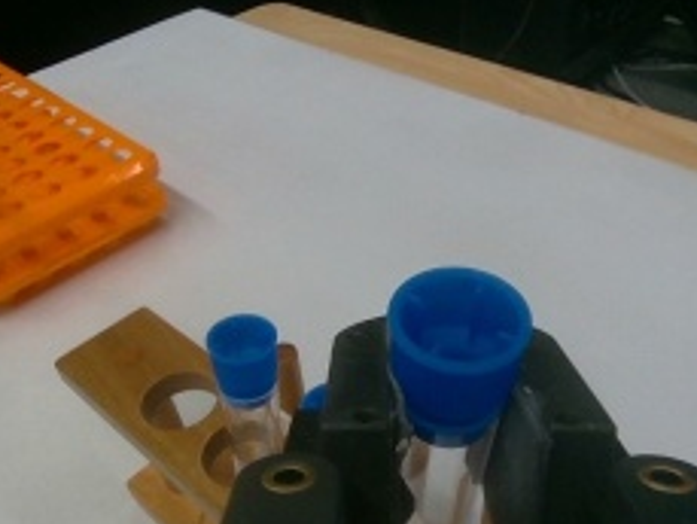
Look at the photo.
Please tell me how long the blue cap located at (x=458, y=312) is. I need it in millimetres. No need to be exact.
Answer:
21mm
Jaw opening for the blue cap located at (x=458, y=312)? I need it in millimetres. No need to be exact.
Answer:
15mm
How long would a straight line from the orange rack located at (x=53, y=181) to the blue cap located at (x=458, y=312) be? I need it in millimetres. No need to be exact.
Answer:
348mm
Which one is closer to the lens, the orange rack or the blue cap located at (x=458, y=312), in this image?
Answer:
The blue cap
